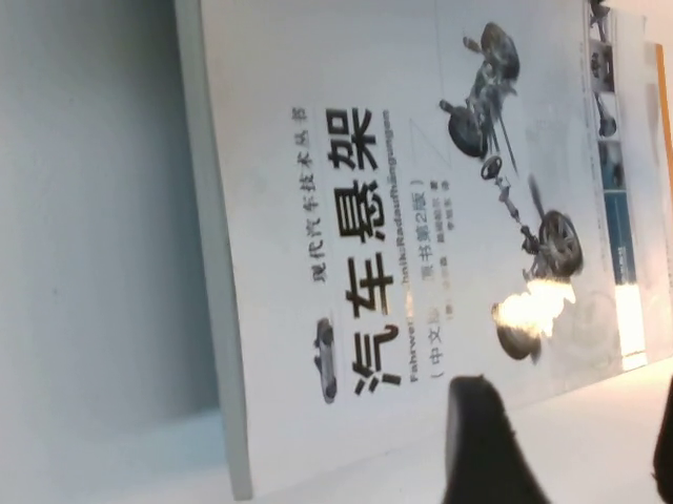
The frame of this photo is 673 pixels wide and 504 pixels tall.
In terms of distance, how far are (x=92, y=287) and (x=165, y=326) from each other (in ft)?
0.099

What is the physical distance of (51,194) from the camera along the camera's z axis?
0.228m

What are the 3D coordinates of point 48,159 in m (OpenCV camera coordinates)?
(-0.101, -0.036, 0.228)

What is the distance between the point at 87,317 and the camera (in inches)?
8.93

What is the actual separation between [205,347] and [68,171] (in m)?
0.082

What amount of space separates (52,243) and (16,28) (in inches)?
2.93

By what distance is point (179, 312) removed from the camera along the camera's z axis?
24.6 cm

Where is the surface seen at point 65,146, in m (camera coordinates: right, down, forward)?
(-0.096, -0.041, 0.232)

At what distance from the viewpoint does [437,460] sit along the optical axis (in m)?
0.312

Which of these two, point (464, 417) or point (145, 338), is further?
point (145, 338)

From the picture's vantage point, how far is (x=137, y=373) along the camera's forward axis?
23.1 cm

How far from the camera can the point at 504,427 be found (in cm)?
9.2

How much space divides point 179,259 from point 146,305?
22 millimetres

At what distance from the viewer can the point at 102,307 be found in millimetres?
231

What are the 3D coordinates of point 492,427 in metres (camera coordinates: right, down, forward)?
(0.023, 0.024, 0.091)

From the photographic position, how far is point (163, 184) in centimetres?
24.8

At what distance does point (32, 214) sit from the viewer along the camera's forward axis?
223mm

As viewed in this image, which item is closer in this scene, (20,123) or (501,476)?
(501,476)

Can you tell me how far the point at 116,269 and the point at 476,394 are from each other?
0.171m

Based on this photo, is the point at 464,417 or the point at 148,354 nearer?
the point at 464,417

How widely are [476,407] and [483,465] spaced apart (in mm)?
16
